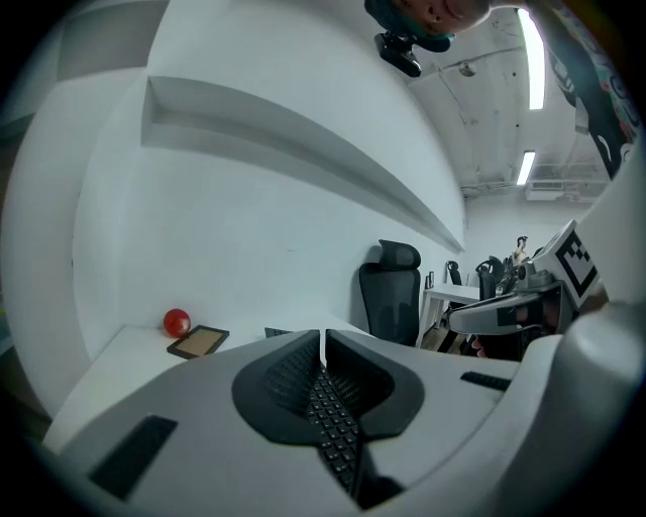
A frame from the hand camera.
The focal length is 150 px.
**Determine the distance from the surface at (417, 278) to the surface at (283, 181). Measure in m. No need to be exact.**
1.04 meters.

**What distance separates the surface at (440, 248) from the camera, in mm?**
2022 millimeters.

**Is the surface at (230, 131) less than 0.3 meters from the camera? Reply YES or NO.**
NO.

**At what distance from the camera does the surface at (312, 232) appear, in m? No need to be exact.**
0.65 meters.

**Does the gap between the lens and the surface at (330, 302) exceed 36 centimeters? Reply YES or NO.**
YES.

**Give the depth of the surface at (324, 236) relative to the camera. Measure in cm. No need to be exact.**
69 centimeters.

